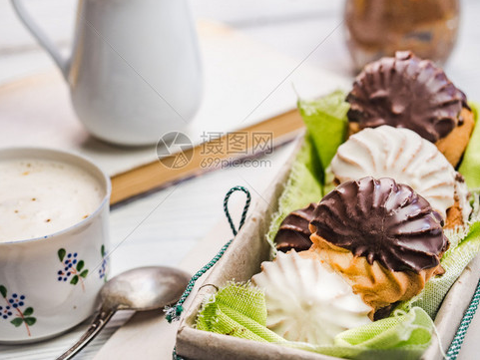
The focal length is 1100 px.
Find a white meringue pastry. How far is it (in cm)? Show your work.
Position in the image: (400, 164)
Opposite edges: (342, 144), (465, 191)
Size in pixels = √((465 − 342)² + (191 − 144)²) = 132 px
Physical size ≈ 5.8 cm
Distance = focal length × physical size ÷ size in pixels = 1100 × 5.8 ÷ 132 = 48.3 cm
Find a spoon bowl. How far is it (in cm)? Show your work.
Position in the image: (144, 288)
Opposite edges: (98, 296), (189, 280)
Size in pixels = √((189 − 98)² + (296 − 280)²) = 92 px
Physical size ≈ 4.2 cm
Distance = focal length × physical size ÷ size in pixels = 1100 × 4.2 ÷ 92 = 50.2 cm
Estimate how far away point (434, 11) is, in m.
0.671
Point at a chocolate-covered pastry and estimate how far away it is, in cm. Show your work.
Position in the image: (378, 238)
Opposite edges: (320, 201), (434, 274)
Size in pixels = √((434 − 320)² + (274 − 201)²) = 135 px
Physical size ≈ 5.4 cm
Distance = focal length × physical size ÷ size in pixels = 1100 × 5.4 ÷ 135 = 44.0 cm
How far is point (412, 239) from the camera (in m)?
0.436
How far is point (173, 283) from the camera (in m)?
0.504
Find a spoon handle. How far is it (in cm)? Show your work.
Position in the image: (89, 333)
Opposite edges: (64, 359), (112, 309)
Size in pixels = √((112 − 64)² + (359 − 309)²) = 69 px
Physical size ≈ 3.1 cm
Distance = focal length × physical size ÷ size in pixels = 1100 × 3.1 ÷ 69 = 49.4 cm
